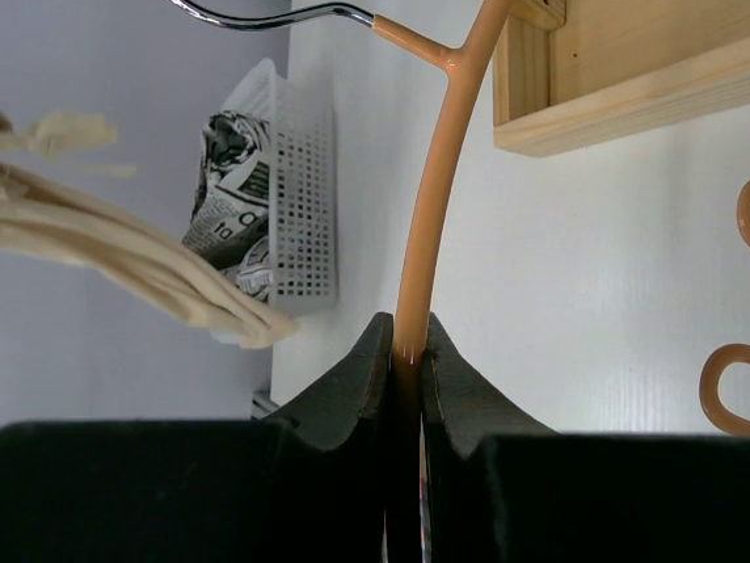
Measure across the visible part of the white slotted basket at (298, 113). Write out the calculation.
Actual size: about 31.8 cm
Edge pixels: (265, 59), (325, 308)
Size in pixels = sqrt((325 - 265)^2 + (308 - 59)^2) = 256 px
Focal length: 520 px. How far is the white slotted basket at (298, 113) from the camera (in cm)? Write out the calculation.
Distance = focal length * actual size / size in pixels = 520 * 31.8 / 256 = 64.6 cm
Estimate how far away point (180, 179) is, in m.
0.832
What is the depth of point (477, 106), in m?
0.468
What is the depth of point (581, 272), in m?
0.370
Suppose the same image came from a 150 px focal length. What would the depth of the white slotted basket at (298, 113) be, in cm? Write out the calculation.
Distance = focal length * actual size / size in pixels = 150 * 31.8 / 256 = 18.6 cm
